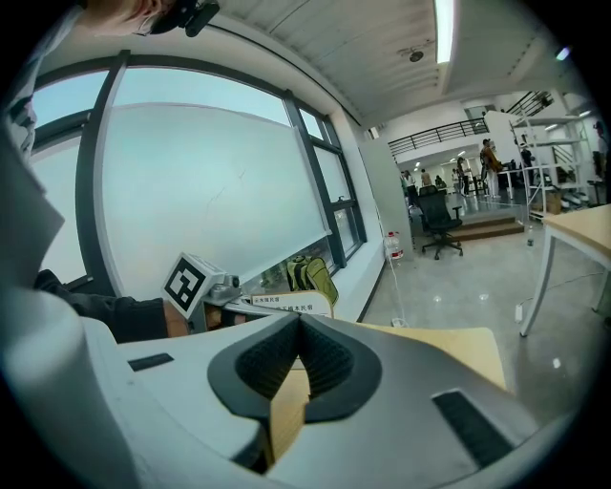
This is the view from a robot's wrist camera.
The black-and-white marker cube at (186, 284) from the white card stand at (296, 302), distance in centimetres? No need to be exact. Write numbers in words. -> Fifteen centimetres.
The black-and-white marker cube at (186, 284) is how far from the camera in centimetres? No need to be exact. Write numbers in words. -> Fifteen centimetres.
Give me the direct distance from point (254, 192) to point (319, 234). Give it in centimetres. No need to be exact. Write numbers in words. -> Seventy-four centimetres.
